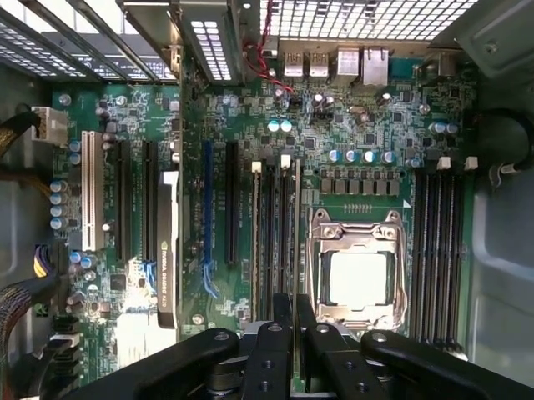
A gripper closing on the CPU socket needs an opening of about 7 centimetres.
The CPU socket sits 25 centimetres from the camera.
